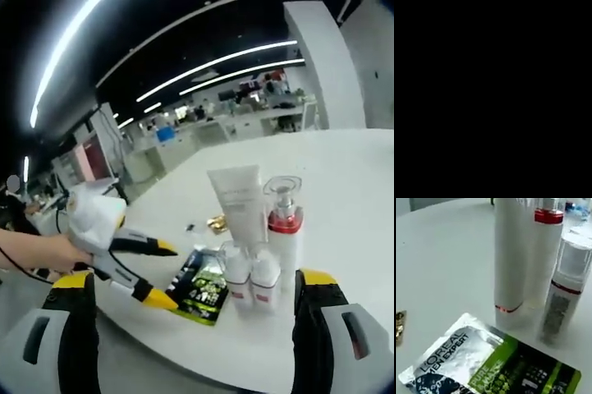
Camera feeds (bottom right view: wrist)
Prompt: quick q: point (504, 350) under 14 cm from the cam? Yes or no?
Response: no

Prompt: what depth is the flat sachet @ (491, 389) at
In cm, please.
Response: 14.6 cm

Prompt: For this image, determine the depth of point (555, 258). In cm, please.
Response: 19.5 cm

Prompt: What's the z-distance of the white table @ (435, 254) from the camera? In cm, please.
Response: 37.9 cm

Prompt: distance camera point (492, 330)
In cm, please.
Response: 20.3 cm

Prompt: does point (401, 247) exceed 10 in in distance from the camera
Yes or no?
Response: yes

